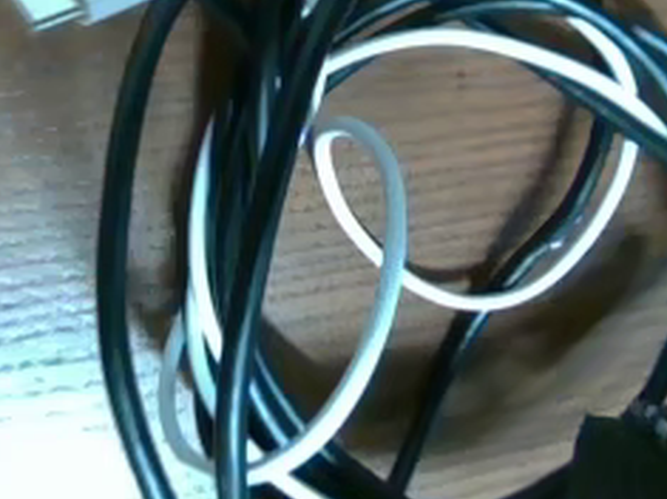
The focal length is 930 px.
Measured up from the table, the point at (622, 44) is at 19mm.
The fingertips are 80mm off the table.
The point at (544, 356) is 0mm above the table.
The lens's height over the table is 167mm.
